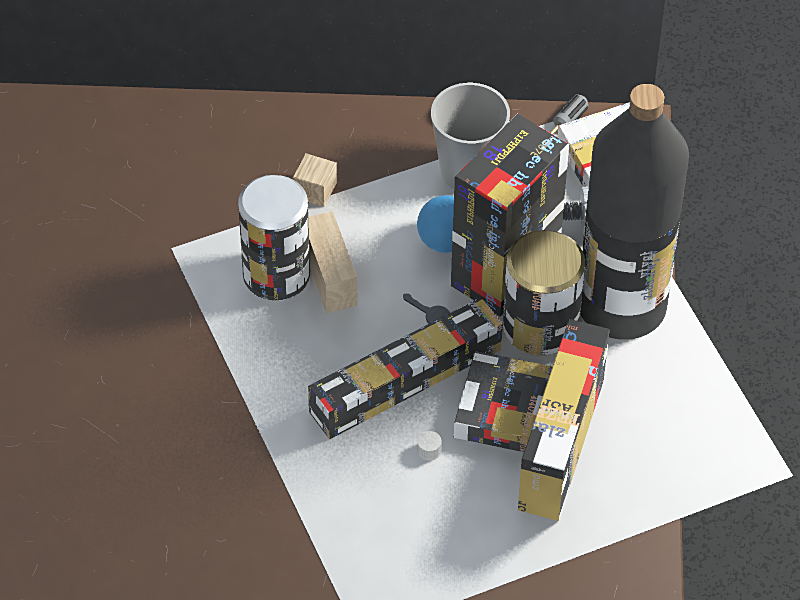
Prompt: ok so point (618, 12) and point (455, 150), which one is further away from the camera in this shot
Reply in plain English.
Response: Comparing point (618, 12) with point (455, 150), the object at greater depth is point (618, 12).

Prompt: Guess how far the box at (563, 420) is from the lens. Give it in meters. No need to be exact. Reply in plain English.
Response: The distance from the camera to the box at (563, 420) is 2.5 m.

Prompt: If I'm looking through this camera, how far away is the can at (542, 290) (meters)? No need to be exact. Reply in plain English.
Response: The can at (542, 290) lies at roughly 2.6 m from the camera.

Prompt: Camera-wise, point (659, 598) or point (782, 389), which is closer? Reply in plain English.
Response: Comparing how far point (659, 598) and point (782, 389) are from the camera, the nearer is point (659, 598).

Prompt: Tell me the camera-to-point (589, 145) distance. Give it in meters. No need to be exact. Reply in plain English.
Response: Point (589, 145) sits 2.8 m from the camera.

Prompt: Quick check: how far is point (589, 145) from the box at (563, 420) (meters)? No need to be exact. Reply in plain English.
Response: Point (589, 145) and the box at (563, 420) sit about 0.4 m from each other.

